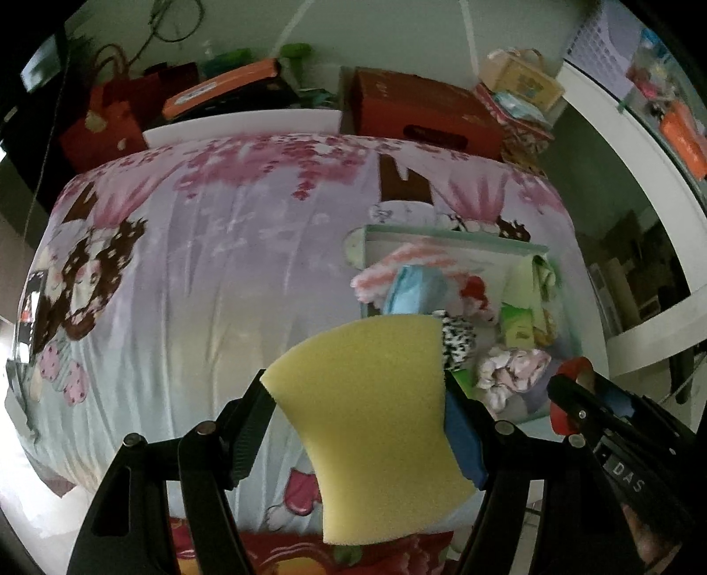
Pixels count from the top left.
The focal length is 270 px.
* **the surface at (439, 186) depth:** 0.38 m
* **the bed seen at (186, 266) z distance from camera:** 0.28 m
